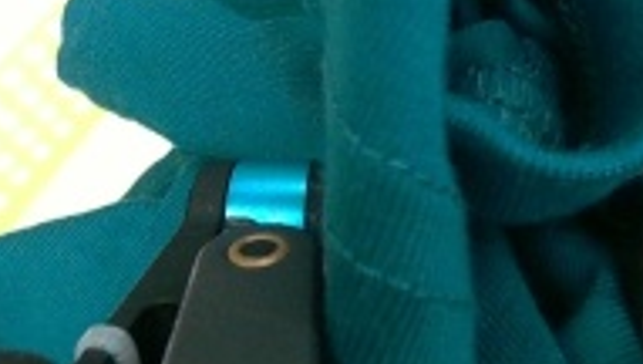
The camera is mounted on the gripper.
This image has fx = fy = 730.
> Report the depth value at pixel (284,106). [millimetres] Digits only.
93
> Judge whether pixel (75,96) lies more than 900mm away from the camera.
no
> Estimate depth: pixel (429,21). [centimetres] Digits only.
5.9
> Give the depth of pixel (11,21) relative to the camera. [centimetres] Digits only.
44.6
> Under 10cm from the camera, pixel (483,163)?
yes
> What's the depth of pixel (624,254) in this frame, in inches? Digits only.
3.3
